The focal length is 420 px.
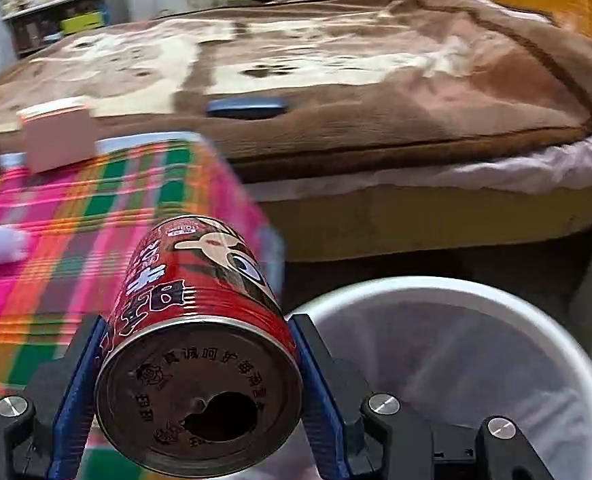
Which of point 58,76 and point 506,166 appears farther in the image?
point 58,76

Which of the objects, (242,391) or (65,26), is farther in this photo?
(65,26)

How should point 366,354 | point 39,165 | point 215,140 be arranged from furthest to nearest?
point 215,140 > point 39,165 > point 366,354

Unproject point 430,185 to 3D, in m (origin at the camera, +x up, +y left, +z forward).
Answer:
(0.082, -0.216, 0.637)

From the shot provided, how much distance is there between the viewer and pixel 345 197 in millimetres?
641

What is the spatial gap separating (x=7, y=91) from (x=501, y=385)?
4.053 feet

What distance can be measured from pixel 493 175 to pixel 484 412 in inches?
17.71

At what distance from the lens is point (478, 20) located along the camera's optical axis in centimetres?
96.8

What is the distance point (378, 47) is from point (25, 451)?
118.4 cm

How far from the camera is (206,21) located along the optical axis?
1.46m

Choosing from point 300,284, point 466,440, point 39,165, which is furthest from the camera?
point 300,284

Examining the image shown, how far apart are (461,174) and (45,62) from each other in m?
1.31

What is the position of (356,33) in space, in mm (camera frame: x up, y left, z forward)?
(634, -220, 1199)

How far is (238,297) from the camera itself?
9.8 centimetres

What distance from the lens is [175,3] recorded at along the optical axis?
226.9 cm

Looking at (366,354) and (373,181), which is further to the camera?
(373,181)

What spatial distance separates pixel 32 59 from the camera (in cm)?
119.0

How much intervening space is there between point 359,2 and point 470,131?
4.153 ft

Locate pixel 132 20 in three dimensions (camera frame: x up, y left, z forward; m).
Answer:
(1.406, 0.972, 2.250)

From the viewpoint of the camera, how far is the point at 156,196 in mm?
382

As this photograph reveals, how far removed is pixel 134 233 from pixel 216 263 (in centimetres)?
25.7

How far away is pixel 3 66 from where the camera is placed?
5.941 ft

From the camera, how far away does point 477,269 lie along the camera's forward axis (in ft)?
3.28
